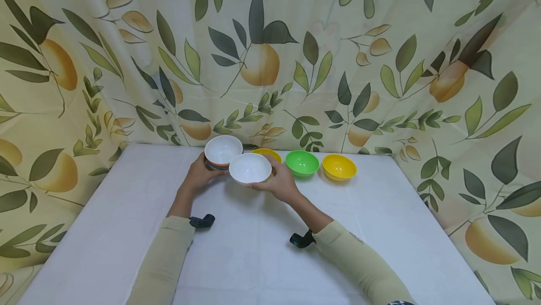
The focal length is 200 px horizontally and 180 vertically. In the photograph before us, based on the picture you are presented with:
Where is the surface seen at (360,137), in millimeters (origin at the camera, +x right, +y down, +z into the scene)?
(353, -62, 721)

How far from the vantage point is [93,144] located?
0.546 metres

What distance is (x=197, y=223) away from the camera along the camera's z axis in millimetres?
493

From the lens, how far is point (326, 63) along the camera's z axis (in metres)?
0.516

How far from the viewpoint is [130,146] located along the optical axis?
717mm

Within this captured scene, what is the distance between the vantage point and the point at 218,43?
452 millimetres

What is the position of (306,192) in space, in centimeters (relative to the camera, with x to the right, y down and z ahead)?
(14.2, 13.9, 63.7)

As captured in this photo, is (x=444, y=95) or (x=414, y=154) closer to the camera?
(x=444, y=95)

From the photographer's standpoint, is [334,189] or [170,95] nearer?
[170,95]

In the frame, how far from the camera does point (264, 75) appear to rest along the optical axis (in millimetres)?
525

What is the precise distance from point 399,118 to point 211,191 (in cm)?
66.0

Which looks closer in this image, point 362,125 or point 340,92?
point 340,92

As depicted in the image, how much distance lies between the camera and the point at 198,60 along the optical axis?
0.480 m

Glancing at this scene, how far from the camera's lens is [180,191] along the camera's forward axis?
1.669 ft

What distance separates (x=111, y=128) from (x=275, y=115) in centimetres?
52.4

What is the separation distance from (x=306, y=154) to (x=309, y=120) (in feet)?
0.429

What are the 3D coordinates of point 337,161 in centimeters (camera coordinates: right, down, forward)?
(25.4, 3.1, 67.7)

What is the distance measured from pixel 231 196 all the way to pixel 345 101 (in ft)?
1.530

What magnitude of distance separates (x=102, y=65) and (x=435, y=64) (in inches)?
34.40

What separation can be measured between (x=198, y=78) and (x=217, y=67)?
6.0 centimetres

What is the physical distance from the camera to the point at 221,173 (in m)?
0.595
